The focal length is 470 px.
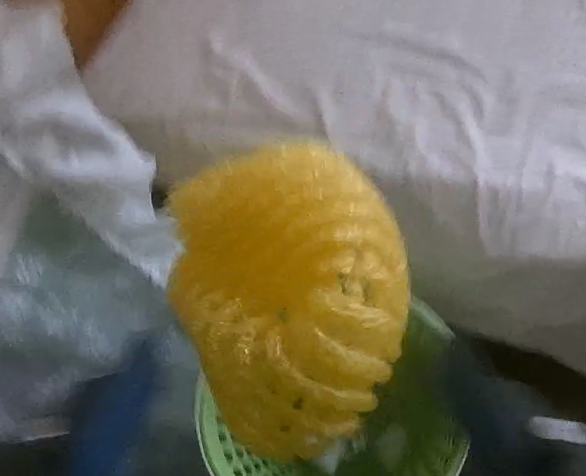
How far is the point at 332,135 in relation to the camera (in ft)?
1.771

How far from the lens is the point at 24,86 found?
263mm

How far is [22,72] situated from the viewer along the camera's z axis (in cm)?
26.0

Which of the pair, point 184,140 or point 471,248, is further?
point 184,140

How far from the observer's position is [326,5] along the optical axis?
628 millimetres

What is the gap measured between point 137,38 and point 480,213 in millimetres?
606

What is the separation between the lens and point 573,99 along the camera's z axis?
48.3cm

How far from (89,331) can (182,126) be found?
1.095 ft

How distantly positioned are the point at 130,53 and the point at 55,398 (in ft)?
1.825

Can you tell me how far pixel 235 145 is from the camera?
57.3 centimetres

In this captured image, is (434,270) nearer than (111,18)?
Yes

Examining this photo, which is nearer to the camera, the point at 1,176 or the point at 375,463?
the point at 1,176

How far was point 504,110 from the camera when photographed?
1.642 ft

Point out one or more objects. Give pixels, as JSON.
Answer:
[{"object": "yellow foam fruit-net sleeve", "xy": [292, 303]}]

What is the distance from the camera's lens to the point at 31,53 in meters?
0.263

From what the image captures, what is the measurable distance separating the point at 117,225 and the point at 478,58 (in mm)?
477

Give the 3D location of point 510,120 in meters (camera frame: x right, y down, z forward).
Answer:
(0.257, -0.137, 0.494)

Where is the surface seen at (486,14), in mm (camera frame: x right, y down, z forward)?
(274, -313, 561)
